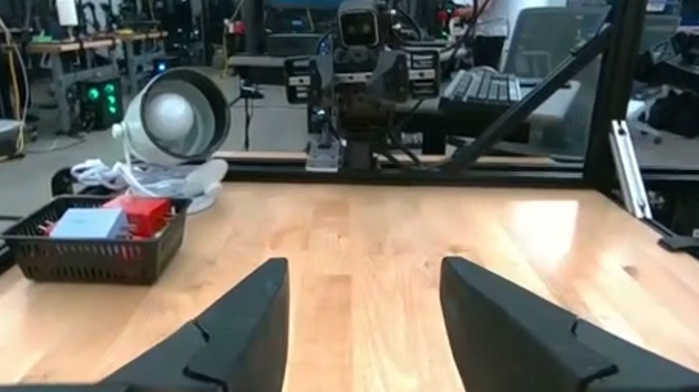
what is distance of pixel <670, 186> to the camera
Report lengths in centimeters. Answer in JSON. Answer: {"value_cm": 76.3}
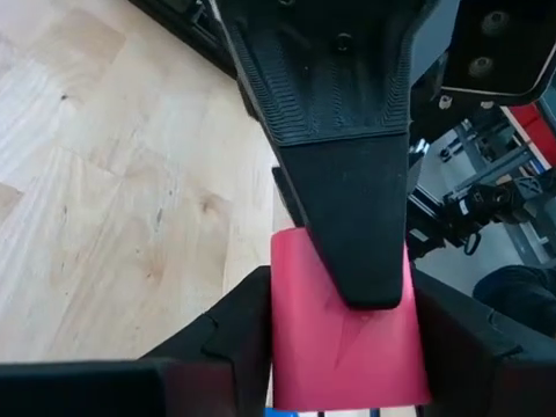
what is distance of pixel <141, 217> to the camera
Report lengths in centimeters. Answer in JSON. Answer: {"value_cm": 27.1}
